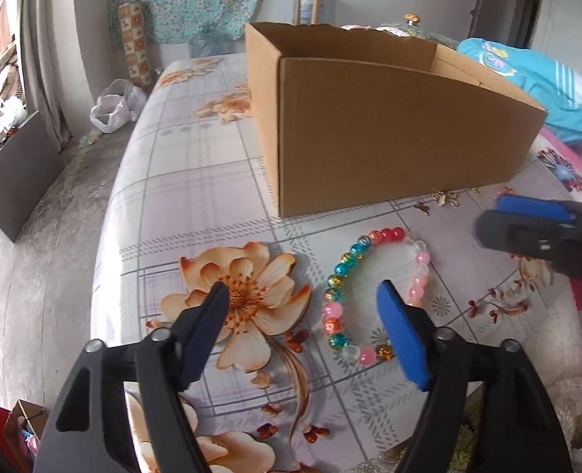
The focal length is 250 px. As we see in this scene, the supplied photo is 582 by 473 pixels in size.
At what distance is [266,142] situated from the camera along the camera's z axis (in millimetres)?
180

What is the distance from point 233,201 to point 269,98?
0.088 meters

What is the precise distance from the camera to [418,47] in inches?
10.68

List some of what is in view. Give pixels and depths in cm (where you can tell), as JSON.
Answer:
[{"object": "flowered tablecloth", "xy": [187, 174], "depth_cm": 21.0}, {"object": "colourful bead bracelet", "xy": [345, 264]}]

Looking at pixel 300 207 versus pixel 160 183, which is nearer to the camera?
pixel 300 207

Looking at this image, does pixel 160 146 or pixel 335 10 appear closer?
pixel 160 146

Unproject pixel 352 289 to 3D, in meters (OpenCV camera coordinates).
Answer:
(0.038, 0.033, 0.153)

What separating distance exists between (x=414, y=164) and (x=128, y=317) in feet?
0.736

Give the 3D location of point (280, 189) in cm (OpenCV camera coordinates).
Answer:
(-0.7, -3.0, 16.1)

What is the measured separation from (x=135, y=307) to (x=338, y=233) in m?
0.148

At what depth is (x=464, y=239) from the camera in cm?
17.6

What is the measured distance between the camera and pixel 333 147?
0.459 feet

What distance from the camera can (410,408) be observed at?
10.5cm

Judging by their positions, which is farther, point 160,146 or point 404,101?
point 160,146

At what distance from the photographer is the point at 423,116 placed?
0.422 feet

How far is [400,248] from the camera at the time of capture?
0.561 feet

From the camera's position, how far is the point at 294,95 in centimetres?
10.9

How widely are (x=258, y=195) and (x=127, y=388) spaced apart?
16.9cm
